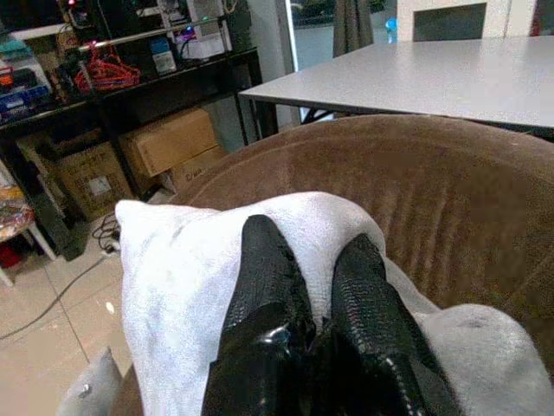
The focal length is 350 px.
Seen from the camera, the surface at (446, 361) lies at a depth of 66 mm.
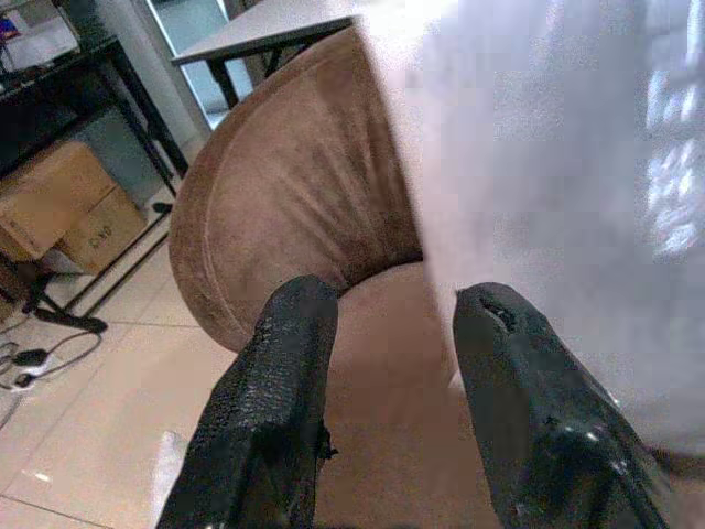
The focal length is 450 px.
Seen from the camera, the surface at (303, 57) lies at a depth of 712 mm.
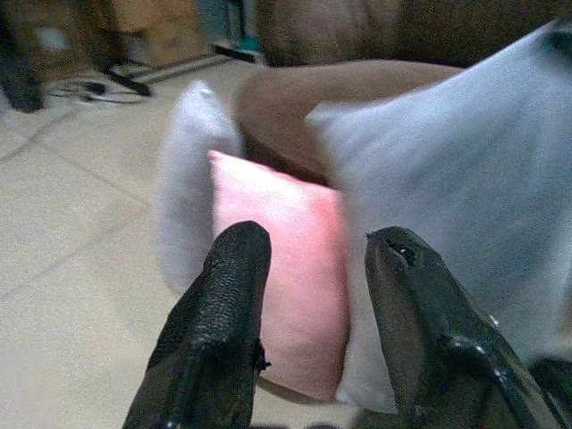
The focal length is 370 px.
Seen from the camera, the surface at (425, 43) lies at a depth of 821 mm.
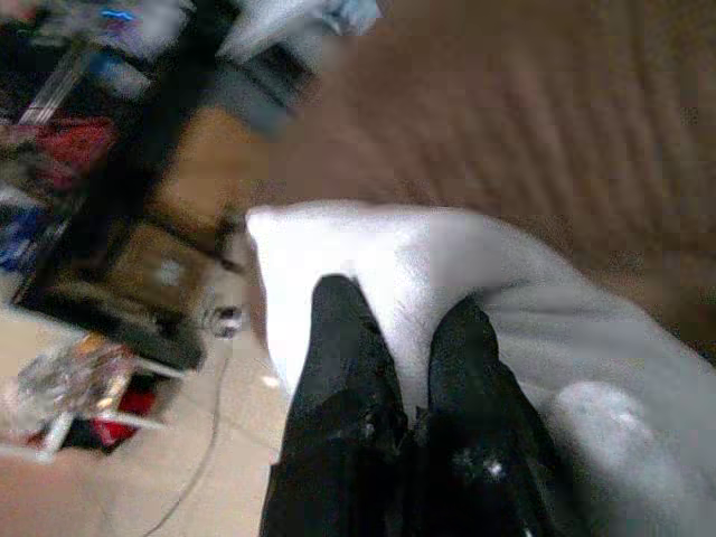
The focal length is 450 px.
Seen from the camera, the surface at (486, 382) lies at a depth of 60 mm.
